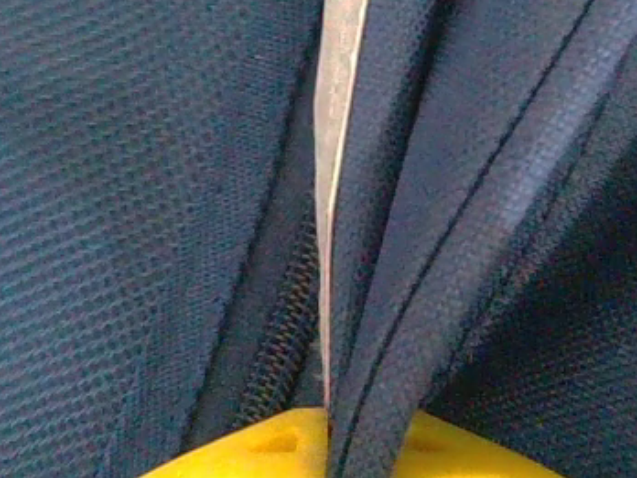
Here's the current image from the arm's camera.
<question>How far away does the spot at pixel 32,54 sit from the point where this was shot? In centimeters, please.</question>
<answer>Approximately 10.5 cm.</answer>
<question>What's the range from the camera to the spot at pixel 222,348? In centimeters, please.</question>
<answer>Somewhere near 9.9 cm.</answer>
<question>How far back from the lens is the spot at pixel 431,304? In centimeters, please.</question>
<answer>The camera is 6.9 cm from the spot at pixel 431,304.</answer>
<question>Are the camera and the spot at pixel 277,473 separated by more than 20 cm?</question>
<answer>no</answer>
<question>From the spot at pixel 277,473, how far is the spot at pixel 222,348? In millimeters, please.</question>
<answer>Around 28 mm, point to point.</answer>
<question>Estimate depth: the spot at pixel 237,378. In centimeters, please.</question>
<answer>Somewhere near 9.9 cm.</answer>
